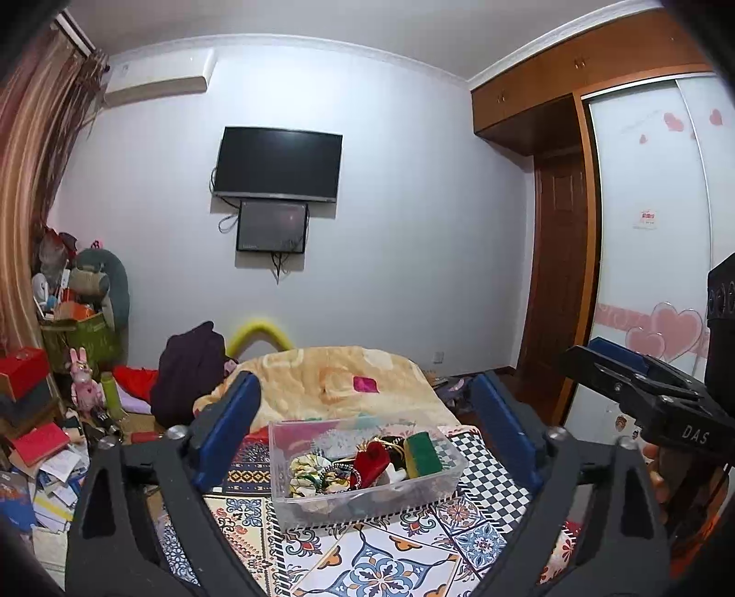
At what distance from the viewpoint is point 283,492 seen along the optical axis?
264mm

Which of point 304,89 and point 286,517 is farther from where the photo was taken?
point 304,89

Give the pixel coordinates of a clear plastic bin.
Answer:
[322, 501]

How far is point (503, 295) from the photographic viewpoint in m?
2.210

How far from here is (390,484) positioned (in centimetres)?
28.3

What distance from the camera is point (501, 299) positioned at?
87.17 inches

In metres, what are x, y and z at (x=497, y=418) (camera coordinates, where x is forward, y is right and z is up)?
(0.095, 0.051, -0.048)

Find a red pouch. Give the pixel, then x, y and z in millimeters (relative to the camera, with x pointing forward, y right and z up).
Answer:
[370, 462], at (324, 3, -217)

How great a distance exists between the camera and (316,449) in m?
0.409

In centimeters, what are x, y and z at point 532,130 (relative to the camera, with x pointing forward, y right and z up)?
(156.3, 121.4, 123.2)

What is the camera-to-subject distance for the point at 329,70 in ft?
4.790

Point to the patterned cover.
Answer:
(377, 560)

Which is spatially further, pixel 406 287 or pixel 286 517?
pixel 406 287

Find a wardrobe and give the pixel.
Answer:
(653,275)

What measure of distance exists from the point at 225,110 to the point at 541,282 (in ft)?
8.825

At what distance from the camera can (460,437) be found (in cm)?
47.7

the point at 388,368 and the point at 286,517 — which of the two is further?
the point at 388,368

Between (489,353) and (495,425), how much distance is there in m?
2.439

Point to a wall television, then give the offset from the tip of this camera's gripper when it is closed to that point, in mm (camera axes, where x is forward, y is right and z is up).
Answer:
(278, 165), offset (1305, -512, 786)

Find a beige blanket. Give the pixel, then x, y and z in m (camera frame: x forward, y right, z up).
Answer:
[322,381], at (0.894, -0.152, -0.282)

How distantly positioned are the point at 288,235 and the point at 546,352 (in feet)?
7.056

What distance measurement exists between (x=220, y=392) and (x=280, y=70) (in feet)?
6.236

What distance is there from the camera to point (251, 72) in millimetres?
1301
